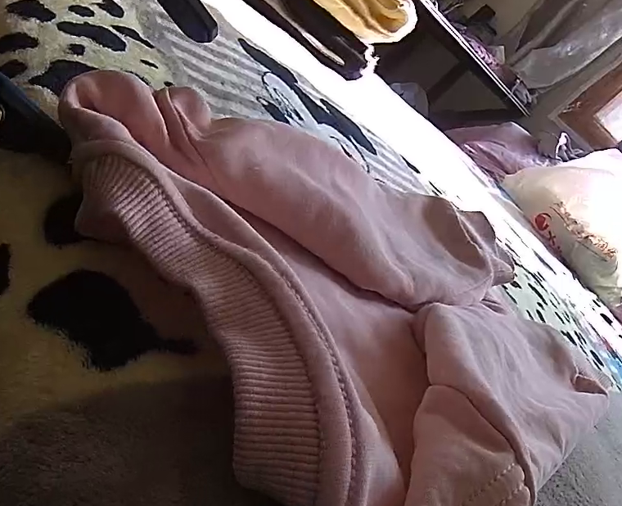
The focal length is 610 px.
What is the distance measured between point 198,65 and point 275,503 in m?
0.289

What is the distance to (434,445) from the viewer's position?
17.2cm

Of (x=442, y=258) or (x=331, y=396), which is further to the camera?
(x=442, y=258)

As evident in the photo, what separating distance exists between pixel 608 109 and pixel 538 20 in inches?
17.07

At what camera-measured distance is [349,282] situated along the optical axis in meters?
0.269

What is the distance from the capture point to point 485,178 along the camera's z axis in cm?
125.4

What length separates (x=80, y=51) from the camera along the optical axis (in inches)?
10.67

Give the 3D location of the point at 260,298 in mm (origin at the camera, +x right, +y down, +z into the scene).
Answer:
(-12, 10, 140)

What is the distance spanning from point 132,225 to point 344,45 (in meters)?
0.644

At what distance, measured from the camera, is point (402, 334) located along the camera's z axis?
26.0cm

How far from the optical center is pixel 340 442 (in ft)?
0.405

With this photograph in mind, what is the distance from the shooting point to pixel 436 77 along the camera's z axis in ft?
7.895

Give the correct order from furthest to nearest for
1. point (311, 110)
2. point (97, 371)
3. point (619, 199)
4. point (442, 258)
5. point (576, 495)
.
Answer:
point (619, 199)
point (311, 110)
point (442, 258)
point (576, 495)
point (97, 371)

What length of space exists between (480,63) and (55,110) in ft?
6.136

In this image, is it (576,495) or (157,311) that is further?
(576,495)

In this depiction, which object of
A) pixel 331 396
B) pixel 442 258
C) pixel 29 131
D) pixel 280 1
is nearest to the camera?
pixel 331 396

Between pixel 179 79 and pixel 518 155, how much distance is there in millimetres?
1389

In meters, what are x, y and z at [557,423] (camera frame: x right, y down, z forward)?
(0.121, 0.082, 0.273)

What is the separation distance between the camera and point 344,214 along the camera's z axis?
0.268 m

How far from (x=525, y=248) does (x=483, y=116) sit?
146.1cm

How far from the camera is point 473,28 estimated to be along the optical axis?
231.4 centimetres

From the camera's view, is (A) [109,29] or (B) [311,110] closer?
(A) [109,29]

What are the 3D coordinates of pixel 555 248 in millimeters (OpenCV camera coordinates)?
(514, -21, 1225)
